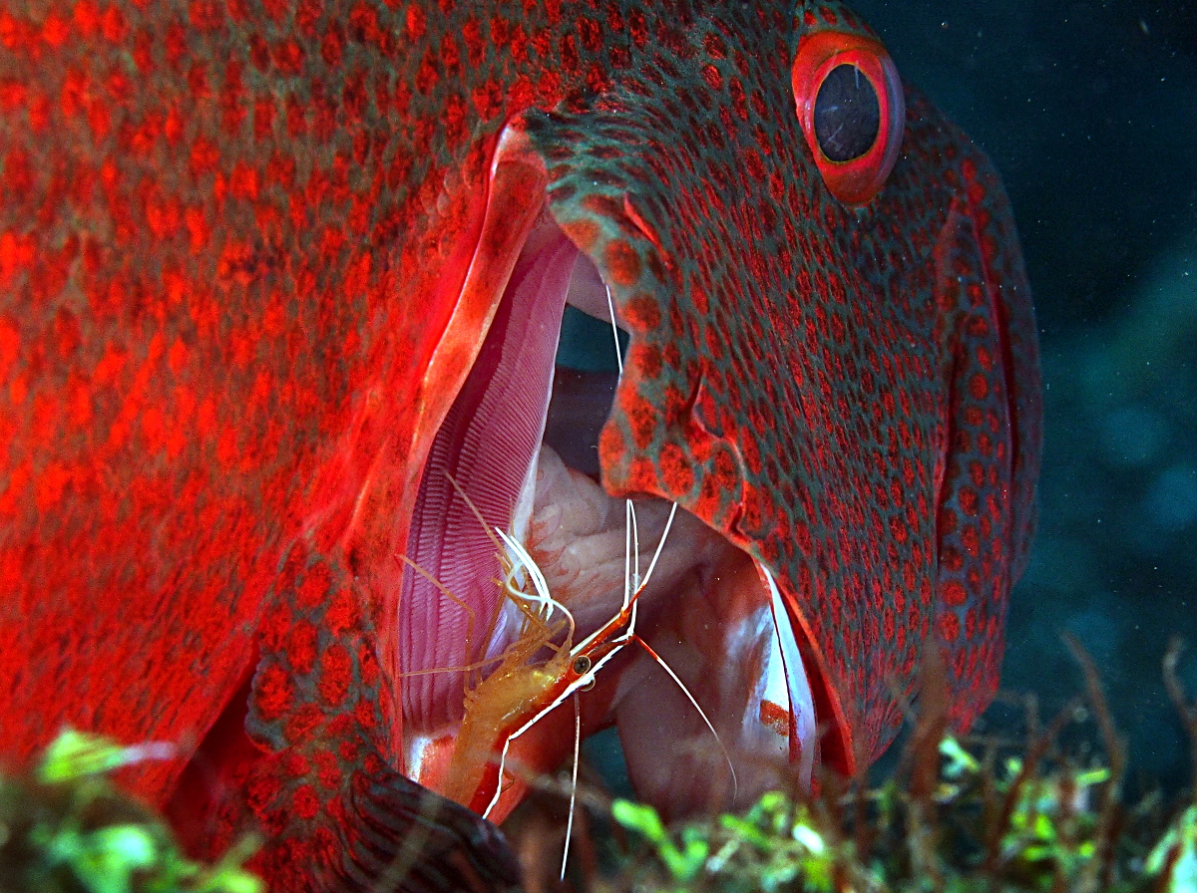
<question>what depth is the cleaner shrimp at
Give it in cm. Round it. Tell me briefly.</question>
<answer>Along the camera's viewing axis, the cleaner shrimp is 17 cm out.</answer>
